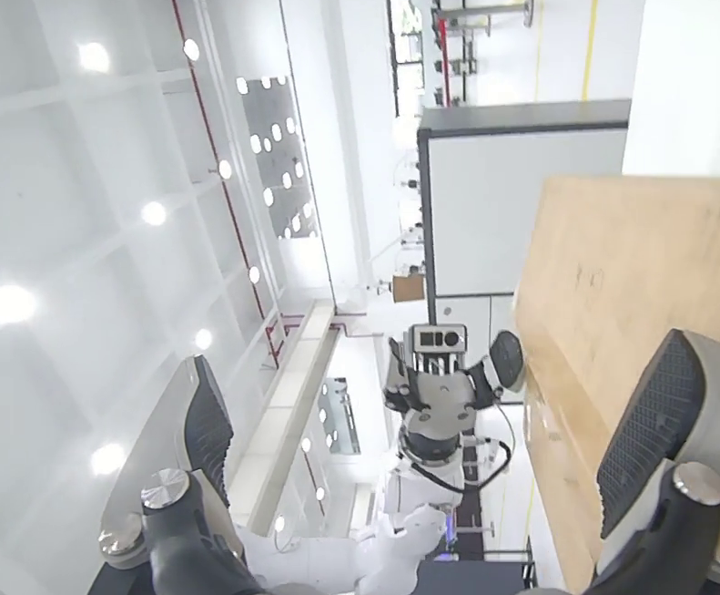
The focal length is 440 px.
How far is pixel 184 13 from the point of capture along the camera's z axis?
5855mm

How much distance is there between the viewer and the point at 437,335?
1.619 ft

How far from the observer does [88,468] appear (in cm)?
461.1

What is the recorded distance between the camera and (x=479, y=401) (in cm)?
41.0

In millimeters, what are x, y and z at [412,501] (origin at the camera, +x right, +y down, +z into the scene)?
(60, 230, 486)

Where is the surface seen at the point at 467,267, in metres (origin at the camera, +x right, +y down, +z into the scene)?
(0.231, -0.053, 0.927)

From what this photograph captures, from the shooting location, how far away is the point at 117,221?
5095 mm

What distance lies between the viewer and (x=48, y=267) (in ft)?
14.451

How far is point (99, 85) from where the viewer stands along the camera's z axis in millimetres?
4874

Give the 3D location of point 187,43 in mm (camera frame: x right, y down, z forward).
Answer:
(-2173, -3196, 5948)

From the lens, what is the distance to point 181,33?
5941mm

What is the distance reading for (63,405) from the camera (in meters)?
4.444
